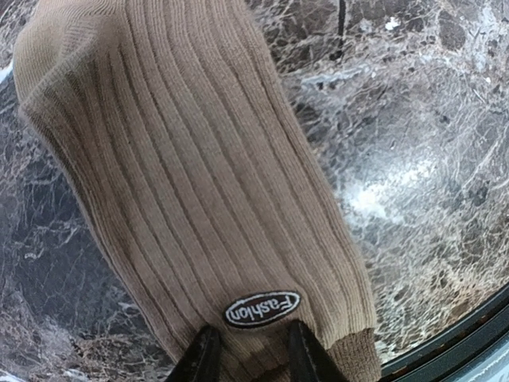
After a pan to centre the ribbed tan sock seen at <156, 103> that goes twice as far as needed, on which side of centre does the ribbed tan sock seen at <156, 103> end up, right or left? Right
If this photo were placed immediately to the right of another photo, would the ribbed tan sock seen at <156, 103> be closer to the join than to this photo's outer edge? Yes
